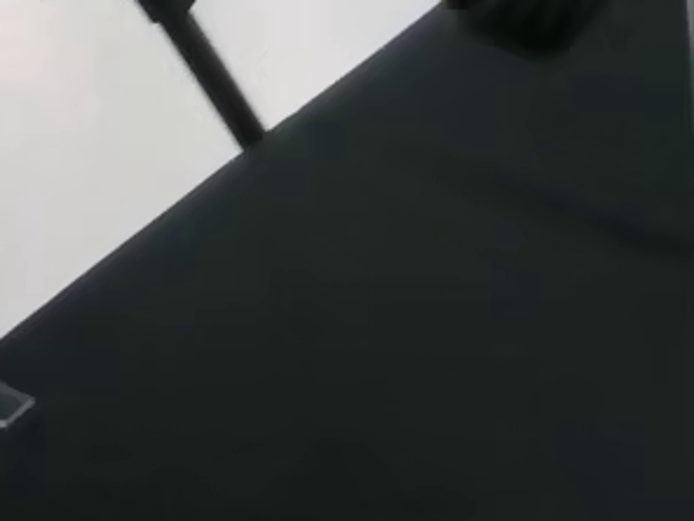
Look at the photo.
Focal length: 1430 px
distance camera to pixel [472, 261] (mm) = 665
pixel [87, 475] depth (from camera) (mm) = 577
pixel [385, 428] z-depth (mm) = 585
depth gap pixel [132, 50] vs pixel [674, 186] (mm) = 1402
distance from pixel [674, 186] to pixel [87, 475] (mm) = 315
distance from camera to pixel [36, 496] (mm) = 571
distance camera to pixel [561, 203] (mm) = 696
